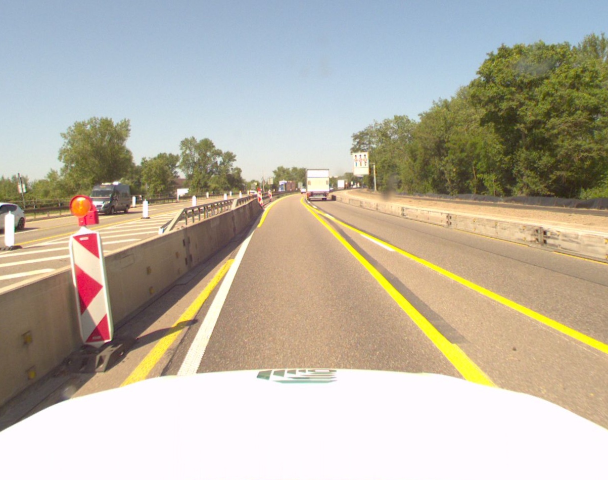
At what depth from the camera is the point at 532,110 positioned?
2942 centimetres

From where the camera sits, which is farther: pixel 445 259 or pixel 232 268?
pixel 445 259

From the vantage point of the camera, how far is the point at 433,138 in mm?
45811

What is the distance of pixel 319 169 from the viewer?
5012cm

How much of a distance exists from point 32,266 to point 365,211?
785 inches

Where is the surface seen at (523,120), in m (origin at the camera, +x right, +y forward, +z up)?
(14.24, 31.54, 7.73)

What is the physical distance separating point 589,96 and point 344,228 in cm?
1889

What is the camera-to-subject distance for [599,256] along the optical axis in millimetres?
9564

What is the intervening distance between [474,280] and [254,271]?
3818 millimetres

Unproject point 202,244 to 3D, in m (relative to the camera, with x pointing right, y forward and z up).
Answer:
(-2.15, 10.39, -0.06)

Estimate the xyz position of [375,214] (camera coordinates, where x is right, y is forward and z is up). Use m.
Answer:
(3.86, 26.62, 1.41)

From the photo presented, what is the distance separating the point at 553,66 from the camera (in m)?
31.8

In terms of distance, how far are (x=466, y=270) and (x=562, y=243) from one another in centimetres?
322

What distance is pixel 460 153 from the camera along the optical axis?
133ft

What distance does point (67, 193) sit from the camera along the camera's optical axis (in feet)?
200

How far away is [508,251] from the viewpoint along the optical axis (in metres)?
11.1

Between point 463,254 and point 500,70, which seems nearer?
point 463,254

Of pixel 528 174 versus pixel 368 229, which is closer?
pixel 368 229

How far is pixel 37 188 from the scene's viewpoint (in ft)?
196

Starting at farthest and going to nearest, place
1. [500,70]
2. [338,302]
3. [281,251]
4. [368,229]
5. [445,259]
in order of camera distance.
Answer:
[500,70]
[368,229]
[281,251]
[445,259]
[338,302]

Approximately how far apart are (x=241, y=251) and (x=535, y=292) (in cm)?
695

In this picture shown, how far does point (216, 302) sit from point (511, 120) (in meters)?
33.1

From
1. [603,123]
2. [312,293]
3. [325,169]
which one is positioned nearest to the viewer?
[312,293]
